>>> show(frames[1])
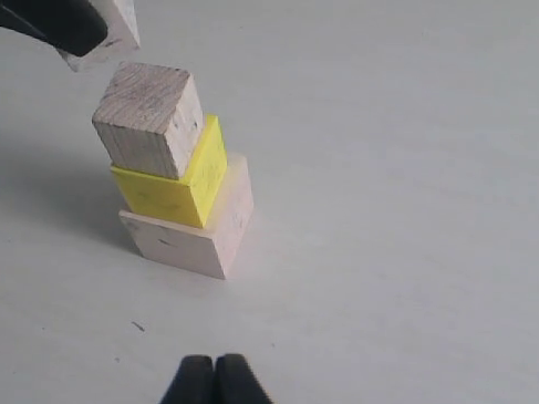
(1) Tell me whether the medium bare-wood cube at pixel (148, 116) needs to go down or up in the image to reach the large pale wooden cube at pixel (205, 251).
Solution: down
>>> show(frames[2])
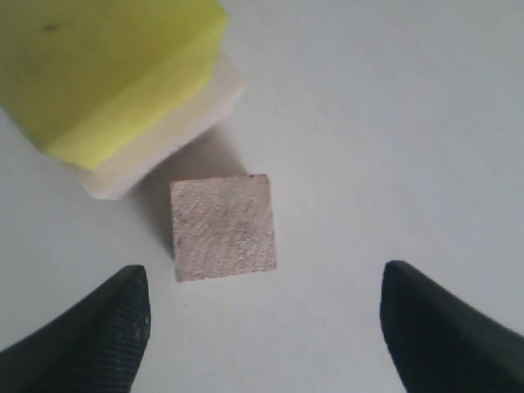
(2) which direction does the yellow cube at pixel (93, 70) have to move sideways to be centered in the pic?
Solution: right
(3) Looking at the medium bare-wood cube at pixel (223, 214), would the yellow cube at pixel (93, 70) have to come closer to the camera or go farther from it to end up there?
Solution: farther
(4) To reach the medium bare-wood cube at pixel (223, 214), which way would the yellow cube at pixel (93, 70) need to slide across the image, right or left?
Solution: right
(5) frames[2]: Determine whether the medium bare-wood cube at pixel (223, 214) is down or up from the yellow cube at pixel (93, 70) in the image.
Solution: down
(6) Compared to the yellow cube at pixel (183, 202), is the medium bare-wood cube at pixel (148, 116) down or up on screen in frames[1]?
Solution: up
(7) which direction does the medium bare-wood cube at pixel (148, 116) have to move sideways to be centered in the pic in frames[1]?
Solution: right
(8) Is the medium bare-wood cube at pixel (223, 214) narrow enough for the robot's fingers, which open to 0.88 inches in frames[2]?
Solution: No
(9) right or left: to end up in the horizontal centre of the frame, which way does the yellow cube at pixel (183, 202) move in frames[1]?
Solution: right
